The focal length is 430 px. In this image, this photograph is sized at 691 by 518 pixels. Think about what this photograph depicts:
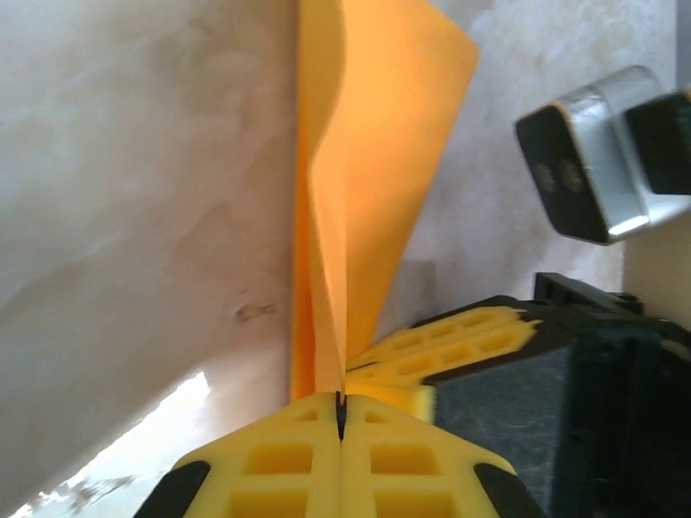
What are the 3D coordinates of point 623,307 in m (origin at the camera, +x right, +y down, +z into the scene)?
(0.087, 0.014, 0.128)

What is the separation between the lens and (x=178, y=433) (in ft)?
0.354

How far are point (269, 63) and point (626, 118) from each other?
9.2cm

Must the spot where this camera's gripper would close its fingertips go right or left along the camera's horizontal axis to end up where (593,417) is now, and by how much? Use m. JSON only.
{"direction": "right", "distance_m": 0.065}

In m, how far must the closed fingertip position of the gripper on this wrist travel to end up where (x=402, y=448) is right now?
0.024

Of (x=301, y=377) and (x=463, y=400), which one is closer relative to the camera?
(x=463, y=400)

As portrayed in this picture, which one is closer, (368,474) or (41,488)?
(368,474)

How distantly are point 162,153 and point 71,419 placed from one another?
2.47 inches

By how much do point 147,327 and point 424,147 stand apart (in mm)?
111

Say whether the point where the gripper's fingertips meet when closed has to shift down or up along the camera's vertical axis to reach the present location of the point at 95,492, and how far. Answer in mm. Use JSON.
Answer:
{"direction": "down", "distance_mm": 19}

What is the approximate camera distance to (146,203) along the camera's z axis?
0.322 feet

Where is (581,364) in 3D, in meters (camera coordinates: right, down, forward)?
(0.061, 0.026, 0.107)

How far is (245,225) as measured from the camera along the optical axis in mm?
115

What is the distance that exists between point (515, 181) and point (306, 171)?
124 mm

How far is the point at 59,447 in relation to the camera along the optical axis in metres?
0.091

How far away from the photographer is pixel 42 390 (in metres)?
0.088

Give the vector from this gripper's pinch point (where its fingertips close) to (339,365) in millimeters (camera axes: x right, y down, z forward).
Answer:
(-1, -7, 19)

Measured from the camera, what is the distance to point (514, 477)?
6.1cm

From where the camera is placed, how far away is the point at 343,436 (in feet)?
0.236

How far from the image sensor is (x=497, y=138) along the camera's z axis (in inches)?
7.54

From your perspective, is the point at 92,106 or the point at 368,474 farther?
the point at 92,106

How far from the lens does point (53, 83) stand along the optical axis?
0.278 feet

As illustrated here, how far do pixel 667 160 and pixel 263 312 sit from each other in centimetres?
10.8

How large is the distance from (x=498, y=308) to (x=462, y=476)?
90 mm

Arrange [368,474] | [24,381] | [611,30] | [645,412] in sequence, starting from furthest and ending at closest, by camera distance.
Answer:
[611,30] > [645,412] > [24,381] > [368,474]

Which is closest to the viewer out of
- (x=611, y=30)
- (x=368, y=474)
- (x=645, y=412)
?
(x=368, y=474)

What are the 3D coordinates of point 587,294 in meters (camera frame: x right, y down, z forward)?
(0.082, 0.010, 0.138)
